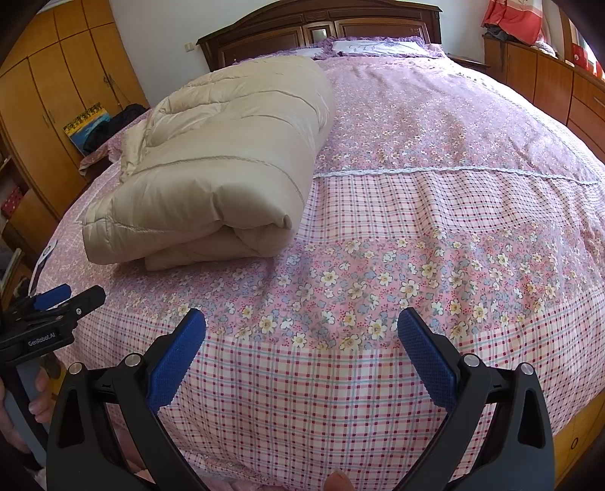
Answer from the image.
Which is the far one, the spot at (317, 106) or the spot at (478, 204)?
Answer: spot at (317, 106)
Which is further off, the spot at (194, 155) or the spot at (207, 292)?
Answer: spot at (207, 292)
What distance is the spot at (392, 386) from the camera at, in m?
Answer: 0.099
